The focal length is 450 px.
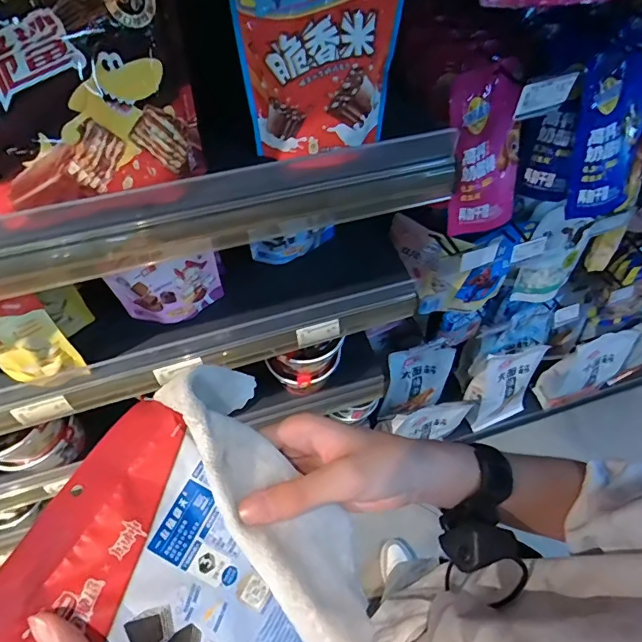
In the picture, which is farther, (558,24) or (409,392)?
(409,392)

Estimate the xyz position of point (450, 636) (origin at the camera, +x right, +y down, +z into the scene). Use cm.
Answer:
(10.8, 26.3, 36.9)

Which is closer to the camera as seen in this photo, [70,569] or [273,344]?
[70,569]

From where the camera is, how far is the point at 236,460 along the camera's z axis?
27.9cm

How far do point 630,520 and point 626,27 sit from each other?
578 mm

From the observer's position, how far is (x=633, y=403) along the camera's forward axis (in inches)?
61.98

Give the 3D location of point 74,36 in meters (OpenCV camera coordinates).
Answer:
(-0.182, -0.210, 0.335)

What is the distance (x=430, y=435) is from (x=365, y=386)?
47.1 centimetres

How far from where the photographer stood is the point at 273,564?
0.257 meters

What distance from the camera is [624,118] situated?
55.4 centimetres

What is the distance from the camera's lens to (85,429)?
886 mm

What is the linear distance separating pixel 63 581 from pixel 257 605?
0.336ft

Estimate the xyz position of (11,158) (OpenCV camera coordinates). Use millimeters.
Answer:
(-244, -128, 359)

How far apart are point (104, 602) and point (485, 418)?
1.361m

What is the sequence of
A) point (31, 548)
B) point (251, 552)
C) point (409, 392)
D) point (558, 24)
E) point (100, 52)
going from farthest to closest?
point (409, 392) → point (558, 24) → point (100, 52) → point (251, 552) → point (31, 548)

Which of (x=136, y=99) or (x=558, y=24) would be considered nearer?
(x=136, y=99)

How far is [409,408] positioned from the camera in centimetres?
146.8

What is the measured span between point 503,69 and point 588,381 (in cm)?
115.8

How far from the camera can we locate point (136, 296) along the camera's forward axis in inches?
23.89

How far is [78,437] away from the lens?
0.852m

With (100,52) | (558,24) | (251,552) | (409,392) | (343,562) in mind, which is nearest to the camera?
(251,552)

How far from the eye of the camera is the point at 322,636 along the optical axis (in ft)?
0.817

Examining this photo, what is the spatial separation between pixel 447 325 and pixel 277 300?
488mm
